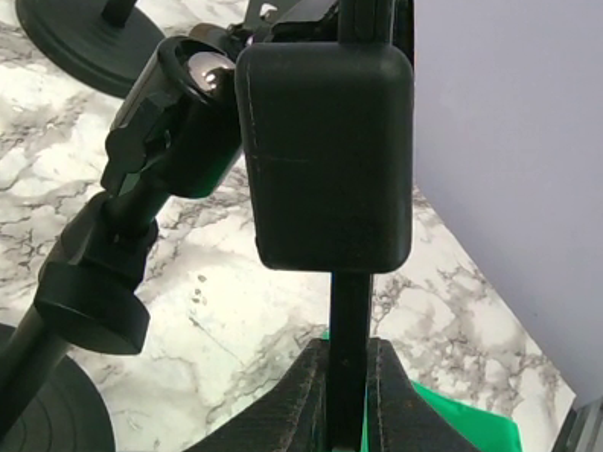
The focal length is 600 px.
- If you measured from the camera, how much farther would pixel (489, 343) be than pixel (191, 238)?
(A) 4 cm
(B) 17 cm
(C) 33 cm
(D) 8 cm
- B
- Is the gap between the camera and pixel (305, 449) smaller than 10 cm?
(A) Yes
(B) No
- A
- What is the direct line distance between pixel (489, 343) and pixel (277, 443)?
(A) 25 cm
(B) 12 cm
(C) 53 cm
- C
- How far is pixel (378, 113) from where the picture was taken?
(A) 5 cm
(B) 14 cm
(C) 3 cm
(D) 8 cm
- D
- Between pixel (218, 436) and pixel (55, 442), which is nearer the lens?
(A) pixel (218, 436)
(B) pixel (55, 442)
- A
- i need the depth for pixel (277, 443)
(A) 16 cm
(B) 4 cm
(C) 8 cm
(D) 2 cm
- C
